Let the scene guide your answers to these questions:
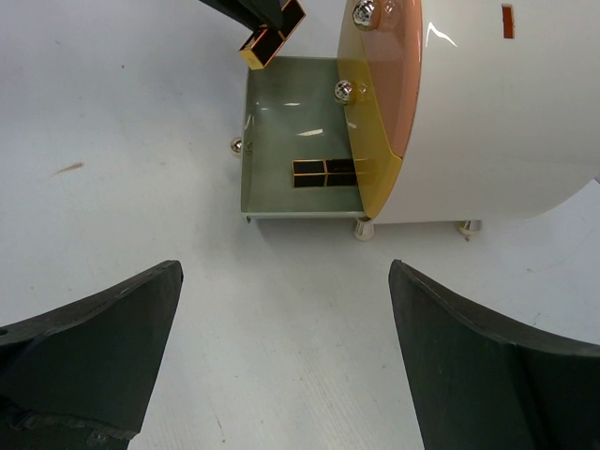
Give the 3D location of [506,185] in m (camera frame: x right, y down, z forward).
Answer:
(0.162, -0.036, 0.285)

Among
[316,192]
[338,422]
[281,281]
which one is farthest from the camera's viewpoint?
[316,192]

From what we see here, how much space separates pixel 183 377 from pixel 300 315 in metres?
0.12

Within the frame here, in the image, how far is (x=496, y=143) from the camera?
0.25 m

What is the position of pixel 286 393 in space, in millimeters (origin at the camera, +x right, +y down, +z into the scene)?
(-13, 148, 333)

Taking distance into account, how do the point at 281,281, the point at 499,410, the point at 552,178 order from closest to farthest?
the point at 499,410 < the point at 552,178 < the point at 281,281

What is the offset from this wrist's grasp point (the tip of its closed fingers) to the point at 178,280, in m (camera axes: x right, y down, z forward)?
(-0.044, 0.004, 0.001)

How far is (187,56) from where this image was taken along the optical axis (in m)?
0.55

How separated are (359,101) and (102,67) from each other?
16.55 inches

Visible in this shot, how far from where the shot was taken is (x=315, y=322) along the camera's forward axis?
0.37 metres

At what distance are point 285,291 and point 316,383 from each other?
0.10 m

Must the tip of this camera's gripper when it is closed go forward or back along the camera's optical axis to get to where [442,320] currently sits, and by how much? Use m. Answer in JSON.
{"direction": "back", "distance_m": 0.054}

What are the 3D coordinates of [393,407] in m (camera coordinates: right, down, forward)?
(0.084, 0.161, 0.331)

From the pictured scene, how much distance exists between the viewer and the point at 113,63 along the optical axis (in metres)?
0.54

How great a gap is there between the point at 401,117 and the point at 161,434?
31.7 centimetres

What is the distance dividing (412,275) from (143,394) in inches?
3.79

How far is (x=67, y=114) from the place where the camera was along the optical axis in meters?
0.48

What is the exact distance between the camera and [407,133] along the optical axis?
238 millimetres

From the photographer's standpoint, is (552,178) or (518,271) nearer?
(552,178)

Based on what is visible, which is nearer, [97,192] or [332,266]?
[332,266]

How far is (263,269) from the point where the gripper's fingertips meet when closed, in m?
0.24

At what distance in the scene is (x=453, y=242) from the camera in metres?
0.42

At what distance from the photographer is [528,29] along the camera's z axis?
0.722ft

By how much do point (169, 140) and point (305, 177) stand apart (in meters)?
0.20

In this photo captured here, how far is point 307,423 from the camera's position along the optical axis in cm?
32.2

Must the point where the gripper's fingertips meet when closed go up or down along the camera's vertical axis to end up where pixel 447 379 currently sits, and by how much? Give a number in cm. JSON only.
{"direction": "down", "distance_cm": 2.2}
